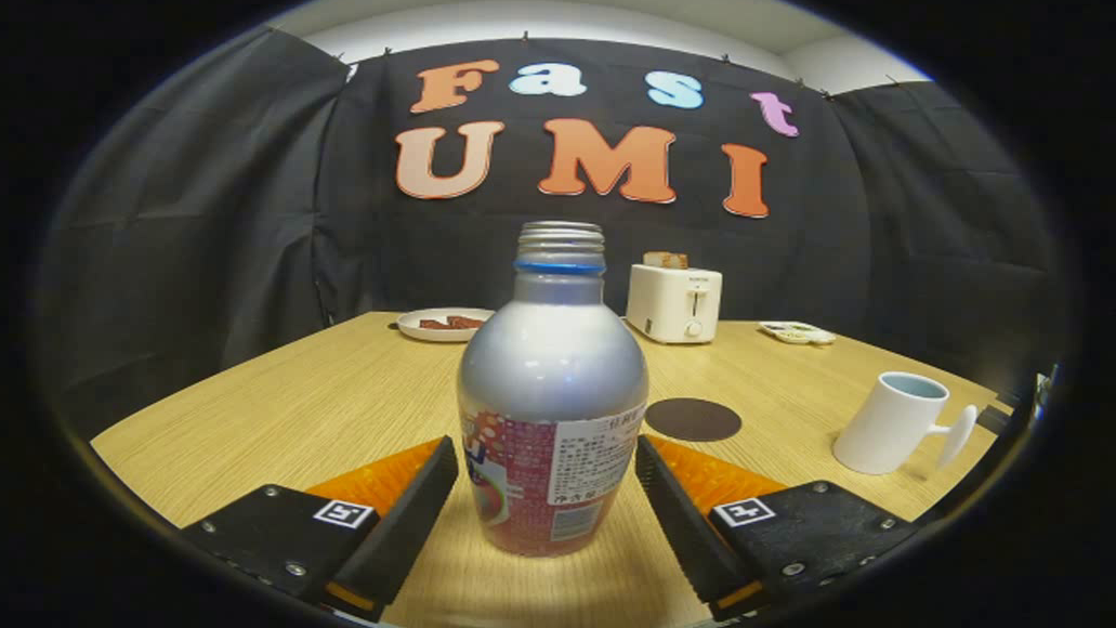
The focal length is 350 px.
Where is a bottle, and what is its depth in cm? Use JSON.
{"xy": [554, 374], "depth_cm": 10.1}
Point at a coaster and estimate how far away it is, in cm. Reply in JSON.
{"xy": [688, 419], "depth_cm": 28.7}
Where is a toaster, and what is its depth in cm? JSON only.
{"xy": [674, 295], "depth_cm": 52.1}
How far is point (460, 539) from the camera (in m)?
0.149
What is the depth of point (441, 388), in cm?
37.1
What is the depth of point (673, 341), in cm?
53.1
